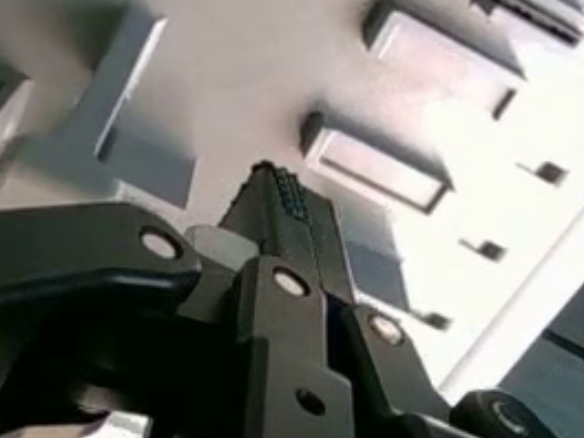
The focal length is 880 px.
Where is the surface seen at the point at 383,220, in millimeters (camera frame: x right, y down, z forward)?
(36, 1, 354)

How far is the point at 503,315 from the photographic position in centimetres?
38.6

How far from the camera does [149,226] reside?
0.391ft

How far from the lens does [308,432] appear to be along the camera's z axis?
0.09 m

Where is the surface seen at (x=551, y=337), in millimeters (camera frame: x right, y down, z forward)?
(385, 177, 1331)

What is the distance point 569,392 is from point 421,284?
120.4cm

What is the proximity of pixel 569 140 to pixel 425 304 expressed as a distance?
0.09 metres

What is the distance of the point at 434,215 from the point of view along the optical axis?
0.34 metres

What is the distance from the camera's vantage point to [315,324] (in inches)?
4.60

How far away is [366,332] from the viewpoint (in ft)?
0.41

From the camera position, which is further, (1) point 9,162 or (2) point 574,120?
(2) point 574,120

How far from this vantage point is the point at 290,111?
0.33 meters

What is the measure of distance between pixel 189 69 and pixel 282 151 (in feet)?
0.15

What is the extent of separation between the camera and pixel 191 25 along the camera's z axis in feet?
1.04

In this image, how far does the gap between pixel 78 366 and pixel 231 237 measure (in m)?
0.04

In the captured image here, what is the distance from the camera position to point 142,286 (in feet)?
0.35

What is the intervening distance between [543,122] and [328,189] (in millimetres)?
83

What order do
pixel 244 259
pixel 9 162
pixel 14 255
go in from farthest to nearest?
pixel 9 162, pixel 244 259, pixel 14 255

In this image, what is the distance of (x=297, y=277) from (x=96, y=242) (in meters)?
0.03

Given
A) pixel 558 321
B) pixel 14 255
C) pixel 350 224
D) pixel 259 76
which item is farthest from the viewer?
pixel 558 321

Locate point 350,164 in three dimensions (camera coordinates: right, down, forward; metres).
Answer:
(0.021, -0.020, 0.332)

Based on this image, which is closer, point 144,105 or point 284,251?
point 284,251

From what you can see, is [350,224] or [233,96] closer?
[233,96]
